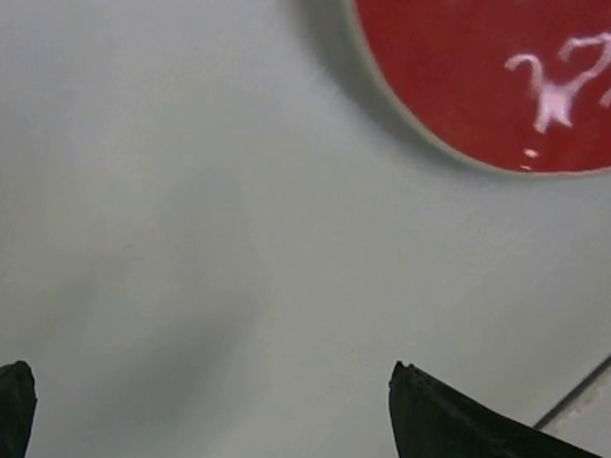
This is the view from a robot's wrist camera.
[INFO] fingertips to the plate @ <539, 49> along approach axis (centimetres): 11.1
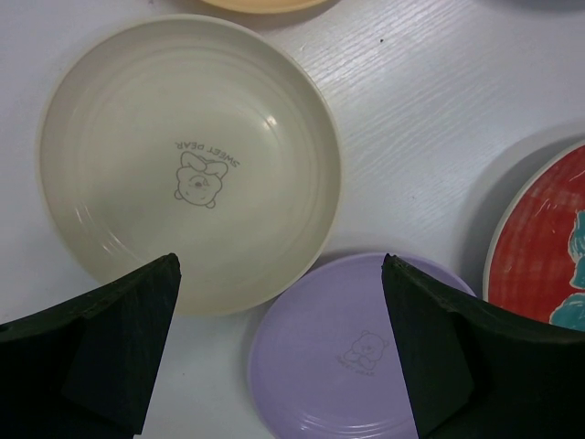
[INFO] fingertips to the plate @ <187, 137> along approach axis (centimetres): 12.2
